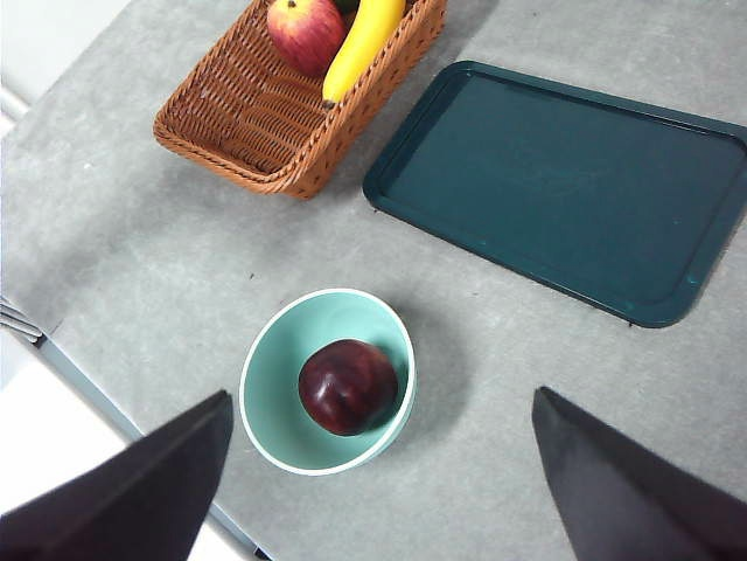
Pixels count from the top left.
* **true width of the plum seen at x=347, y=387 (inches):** 2.4
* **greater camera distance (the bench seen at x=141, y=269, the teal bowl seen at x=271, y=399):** bench
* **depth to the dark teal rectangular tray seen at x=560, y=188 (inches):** 15.6
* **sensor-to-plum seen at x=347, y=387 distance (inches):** 12.4
